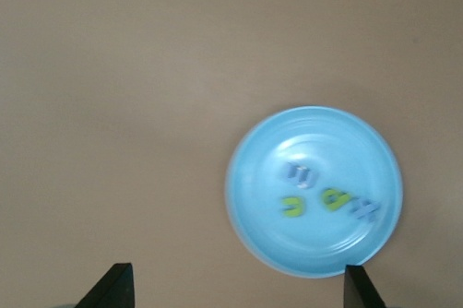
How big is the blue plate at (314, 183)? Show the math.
Real size ≈ 20.3 cm
Edge pixels: (226, 191), (401, 191)
Apparent size = 401 - 226 = 175 px
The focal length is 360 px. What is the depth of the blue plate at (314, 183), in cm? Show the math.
Distance from the camera = focal length × real size / apparent size = 360 × 20.3 / 175 = 41.8 cm
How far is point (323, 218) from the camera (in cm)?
43.2
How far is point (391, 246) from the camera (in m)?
0.42
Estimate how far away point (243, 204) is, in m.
0.44
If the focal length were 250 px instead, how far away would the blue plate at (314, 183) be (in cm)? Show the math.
Distance from the camera = focal length × real size / apparent size = 250 × 20.3 / 175 = 29.0 cm
